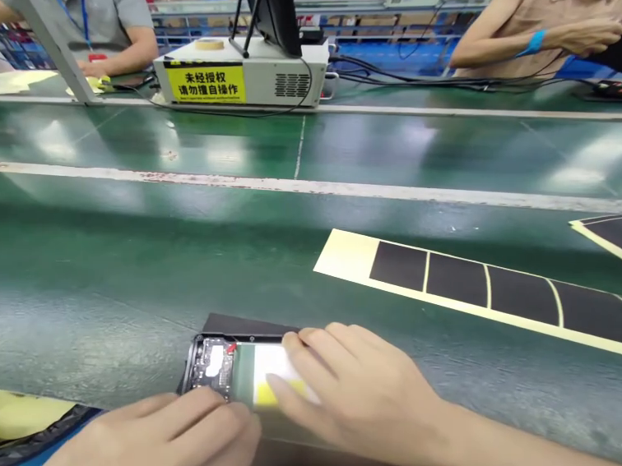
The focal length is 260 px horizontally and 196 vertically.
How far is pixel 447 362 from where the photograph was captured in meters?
0.271

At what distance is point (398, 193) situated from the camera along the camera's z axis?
48.4 centimetres

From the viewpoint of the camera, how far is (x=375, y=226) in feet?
1.331

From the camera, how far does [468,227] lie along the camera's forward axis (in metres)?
0.439

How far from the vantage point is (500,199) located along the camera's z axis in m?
0.505

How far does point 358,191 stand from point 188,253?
31.5 centimetres

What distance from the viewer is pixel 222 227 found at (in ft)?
1.169

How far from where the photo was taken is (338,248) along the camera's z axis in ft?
1.187

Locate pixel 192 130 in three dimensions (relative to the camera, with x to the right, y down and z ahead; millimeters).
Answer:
(-388, -444, 809)

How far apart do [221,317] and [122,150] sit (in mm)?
1241

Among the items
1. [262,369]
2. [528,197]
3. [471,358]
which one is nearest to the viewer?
[262,369]

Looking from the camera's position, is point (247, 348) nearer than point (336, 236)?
Yes

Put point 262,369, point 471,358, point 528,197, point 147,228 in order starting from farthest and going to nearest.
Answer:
point 528,197, point 147,228, point 471,358, point 262,369

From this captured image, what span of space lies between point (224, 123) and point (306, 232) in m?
0.672

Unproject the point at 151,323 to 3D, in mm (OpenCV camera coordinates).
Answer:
(-170, 130, 235)

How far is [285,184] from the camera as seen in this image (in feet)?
1.511

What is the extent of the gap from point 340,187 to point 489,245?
236mm

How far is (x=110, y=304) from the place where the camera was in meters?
0.243

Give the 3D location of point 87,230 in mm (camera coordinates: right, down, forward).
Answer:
(-329, -7, 318)

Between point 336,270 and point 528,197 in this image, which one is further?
point 528,197

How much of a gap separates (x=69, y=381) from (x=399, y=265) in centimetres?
39.5

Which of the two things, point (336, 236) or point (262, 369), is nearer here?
point (262, 369)

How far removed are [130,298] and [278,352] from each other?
193 millimetres
